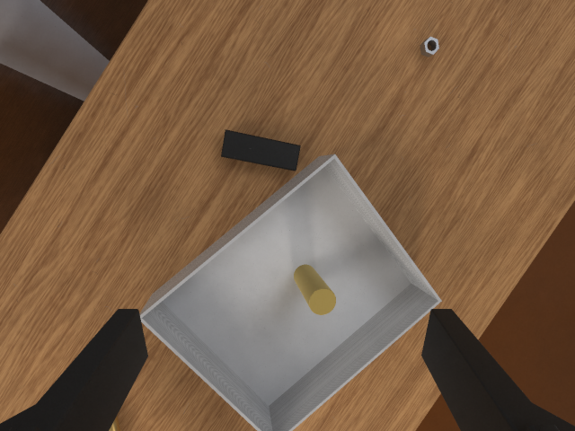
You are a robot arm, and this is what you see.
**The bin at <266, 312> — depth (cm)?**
about 34.7 cm

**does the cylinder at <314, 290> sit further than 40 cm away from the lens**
no

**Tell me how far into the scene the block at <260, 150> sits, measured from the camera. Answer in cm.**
about 30.7 cm

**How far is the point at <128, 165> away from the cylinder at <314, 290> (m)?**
about 0.216 m

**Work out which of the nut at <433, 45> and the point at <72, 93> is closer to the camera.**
the nut at <433, 45>

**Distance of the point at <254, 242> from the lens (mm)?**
about 333 mm

